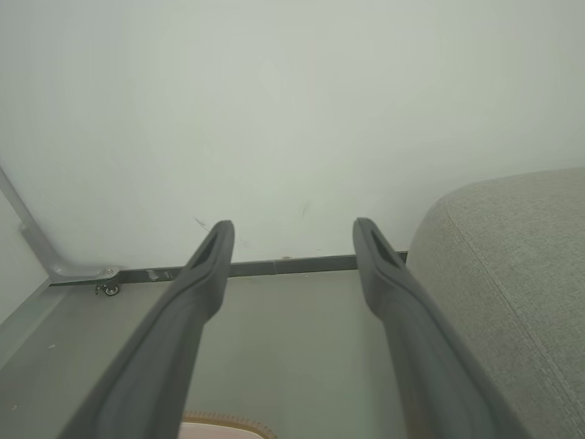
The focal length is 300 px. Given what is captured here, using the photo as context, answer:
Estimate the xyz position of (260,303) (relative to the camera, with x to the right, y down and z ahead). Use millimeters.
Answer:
(-78, 213, 758)

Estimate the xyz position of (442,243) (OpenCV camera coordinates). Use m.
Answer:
(0.178, 0.029, 0.363)

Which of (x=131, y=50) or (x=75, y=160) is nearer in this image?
(x=131, y=50)

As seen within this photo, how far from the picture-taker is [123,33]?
57.3 centimetres

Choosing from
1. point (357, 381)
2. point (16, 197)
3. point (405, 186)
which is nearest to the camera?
point (357, 381)

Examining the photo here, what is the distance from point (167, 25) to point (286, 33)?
0.710 ft

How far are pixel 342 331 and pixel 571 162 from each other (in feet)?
1.846

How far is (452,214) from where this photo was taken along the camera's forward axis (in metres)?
0.373

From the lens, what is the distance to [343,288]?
762 mm

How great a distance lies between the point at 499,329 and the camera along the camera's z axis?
24.9cm

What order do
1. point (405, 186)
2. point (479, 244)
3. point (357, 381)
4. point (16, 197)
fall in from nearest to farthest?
1. point (479, 244)
2. point (357, 381)
3. point (405, 186)
4. point (16, 197)

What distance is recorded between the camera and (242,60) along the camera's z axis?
576 mm

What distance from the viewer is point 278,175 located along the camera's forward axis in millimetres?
687

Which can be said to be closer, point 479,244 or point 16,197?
point 479,244

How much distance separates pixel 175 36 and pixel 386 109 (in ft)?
1.349

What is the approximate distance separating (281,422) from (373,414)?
0.161m

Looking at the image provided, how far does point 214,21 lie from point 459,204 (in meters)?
0.502

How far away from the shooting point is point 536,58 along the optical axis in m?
0.522

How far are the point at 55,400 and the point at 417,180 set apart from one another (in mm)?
909

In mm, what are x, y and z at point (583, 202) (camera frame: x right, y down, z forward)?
(285, -17, 300)

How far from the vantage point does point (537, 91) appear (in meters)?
0.547

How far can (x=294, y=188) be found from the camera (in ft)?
2.296

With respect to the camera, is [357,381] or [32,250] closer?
[357,381]
